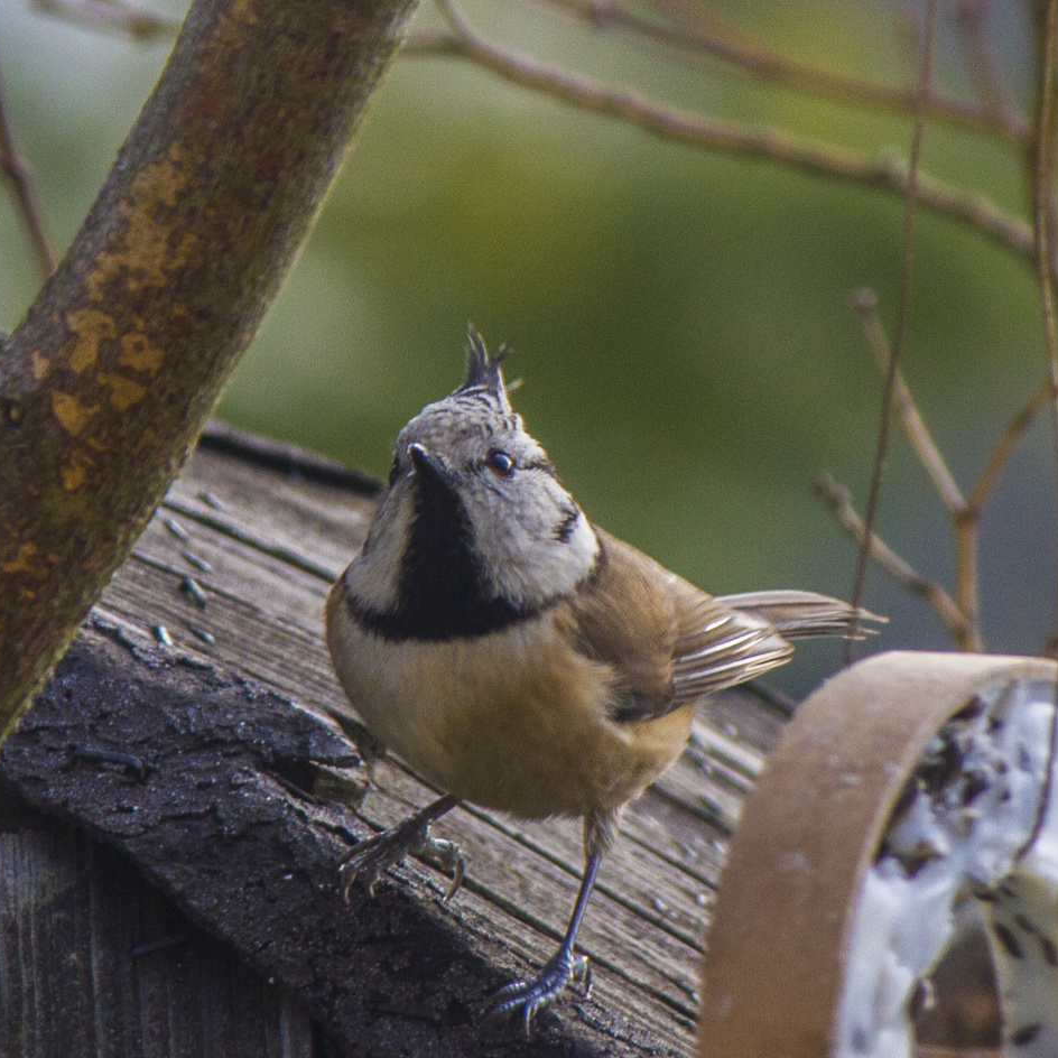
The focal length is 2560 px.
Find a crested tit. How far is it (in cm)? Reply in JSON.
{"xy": [528, 644], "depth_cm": 36.3}
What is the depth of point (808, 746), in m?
0.260
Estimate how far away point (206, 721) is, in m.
0.323
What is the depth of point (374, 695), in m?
0.353
